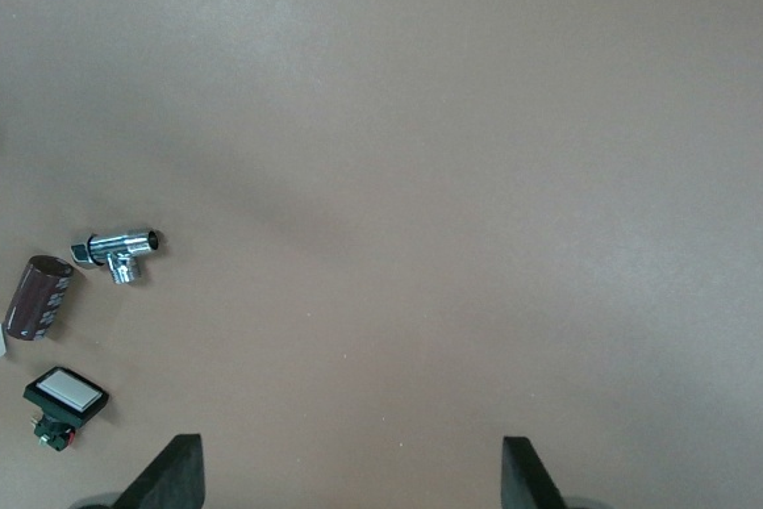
After a horizontal flip of this frame, like a selfie preview, where would the chrome fitting at (119,250) appear: right or left?
Answer: right
Would you be wrong to say the chrome fitting at (119,250) is in neither the centre nor the left of the picture?
Answer: yes
